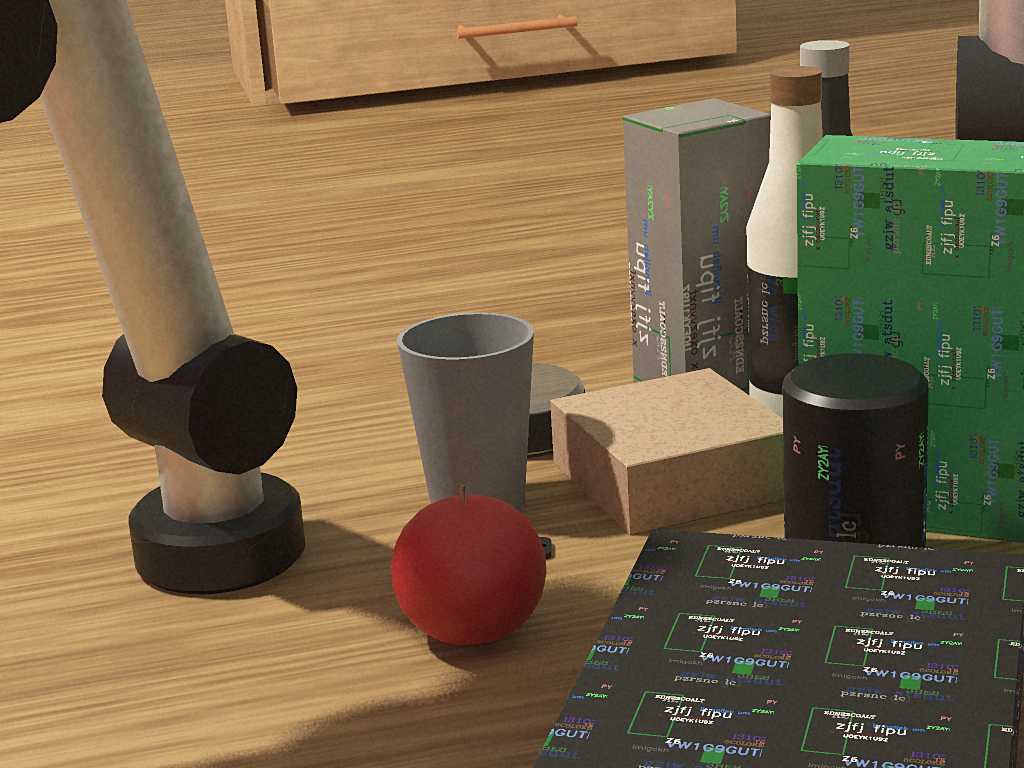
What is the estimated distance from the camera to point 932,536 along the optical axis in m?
1.039

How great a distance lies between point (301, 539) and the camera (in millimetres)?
1059

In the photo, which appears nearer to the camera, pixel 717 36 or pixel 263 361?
pixel 263 361

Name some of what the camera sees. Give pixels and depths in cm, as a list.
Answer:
- can [856, 450]: 94.7 cm

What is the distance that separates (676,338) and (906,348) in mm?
213

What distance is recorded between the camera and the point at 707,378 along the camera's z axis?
3.822 feet

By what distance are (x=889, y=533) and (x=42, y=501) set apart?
52.0cm

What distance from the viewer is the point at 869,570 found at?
88.8 cm

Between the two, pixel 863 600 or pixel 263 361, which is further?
pixel 263 361

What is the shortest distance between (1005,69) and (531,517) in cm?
62.2

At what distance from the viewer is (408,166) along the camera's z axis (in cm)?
187.5

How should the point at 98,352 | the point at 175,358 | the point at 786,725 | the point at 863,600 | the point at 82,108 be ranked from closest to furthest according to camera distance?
the point at 786,725, the point at 863,600, the point at 82,108, the point at 175,358, the point at 98,352

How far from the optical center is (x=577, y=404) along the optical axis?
113.8 centimetres

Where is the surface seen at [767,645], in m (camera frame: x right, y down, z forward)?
(0.112, 0.115, 0.828)

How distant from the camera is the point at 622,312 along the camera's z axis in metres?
1.422

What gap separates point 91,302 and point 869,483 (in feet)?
2.572

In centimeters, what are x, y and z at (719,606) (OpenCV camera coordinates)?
(9.5, 10.2, 86.4)

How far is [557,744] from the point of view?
2.506ft
